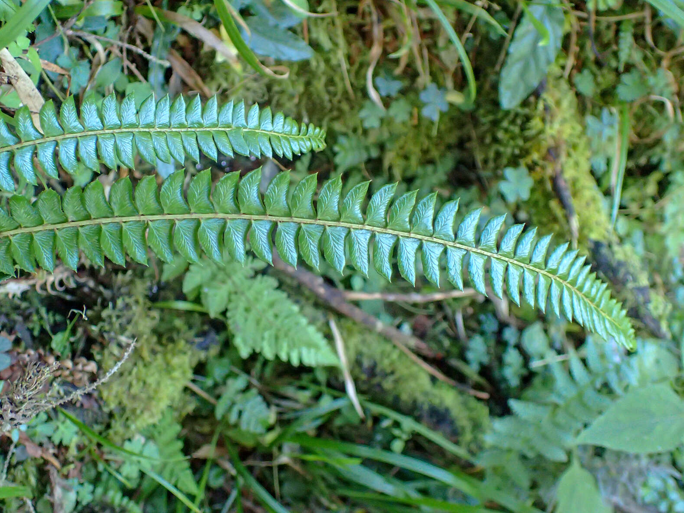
Estimate the distance between the camera and the pale dry stick @ x=351, y=309. Don't use digits.
=> thirty-four centimetres
